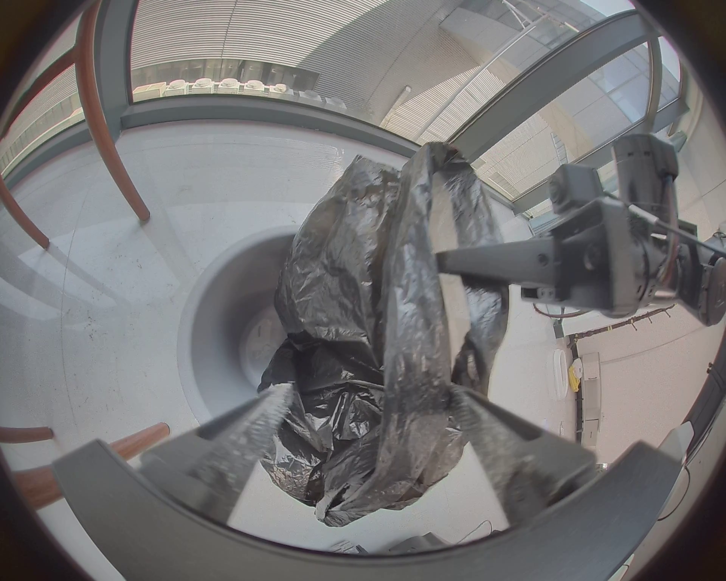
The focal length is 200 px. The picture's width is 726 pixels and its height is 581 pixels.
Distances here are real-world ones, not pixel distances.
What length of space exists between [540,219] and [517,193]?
0.766m

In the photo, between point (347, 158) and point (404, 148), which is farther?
point (404, 148)

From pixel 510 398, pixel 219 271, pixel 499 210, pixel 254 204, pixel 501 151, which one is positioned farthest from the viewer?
pixel 499 210

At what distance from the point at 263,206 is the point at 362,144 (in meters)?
0.523

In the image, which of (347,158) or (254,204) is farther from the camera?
(347,158)

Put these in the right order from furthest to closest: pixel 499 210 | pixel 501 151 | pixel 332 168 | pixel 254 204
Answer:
pixel 499 210 → pixel 501 151 → pixel 332 168 → pixel 254 204

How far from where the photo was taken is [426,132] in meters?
0.758

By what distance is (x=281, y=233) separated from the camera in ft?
0.542

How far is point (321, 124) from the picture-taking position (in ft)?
1.803

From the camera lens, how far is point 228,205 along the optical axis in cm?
36.1

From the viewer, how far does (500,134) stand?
0.637 meters

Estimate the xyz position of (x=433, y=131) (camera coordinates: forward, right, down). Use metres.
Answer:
(0.755, 0.329, -0.769)

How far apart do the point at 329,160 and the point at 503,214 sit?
1562 mm

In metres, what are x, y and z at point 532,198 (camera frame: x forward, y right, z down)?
(1.443, 1.631, -0.901)

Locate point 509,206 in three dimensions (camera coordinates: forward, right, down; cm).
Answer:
(158.0, 143.2, -83.1)

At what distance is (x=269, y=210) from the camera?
16.08 inches

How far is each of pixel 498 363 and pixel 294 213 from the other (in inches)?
36.33

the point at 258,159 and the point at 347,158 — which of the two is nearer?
the point at 258,159

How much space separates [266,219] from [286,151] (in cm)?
26.6

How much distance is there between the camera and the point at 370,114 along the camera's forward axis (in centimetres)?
61.6

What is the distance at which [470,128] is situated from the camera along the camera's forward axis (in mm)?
724

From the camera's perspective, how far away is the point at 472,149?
759mm

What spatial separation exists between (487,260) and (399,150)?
910 millimetres
